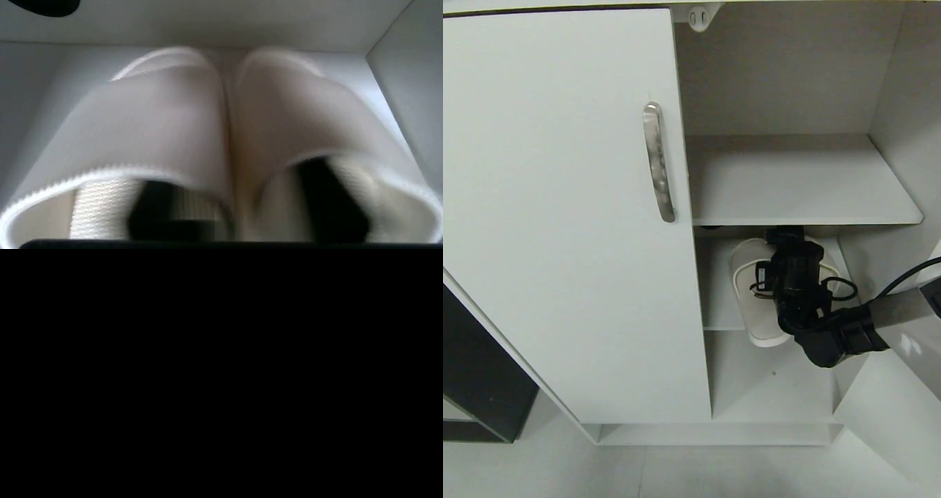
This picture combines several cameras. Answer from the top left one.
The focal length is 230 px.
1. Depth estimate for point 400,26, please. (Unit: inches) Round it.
roughly 6 in
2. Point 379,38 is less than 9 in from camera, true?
yep
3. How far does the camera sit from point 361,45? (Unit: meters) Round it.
roughly 0.18 m
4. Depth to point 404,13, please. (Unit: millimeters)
roughly 157 mm
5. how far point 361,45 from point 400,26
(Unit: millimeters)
roughly 27 mm
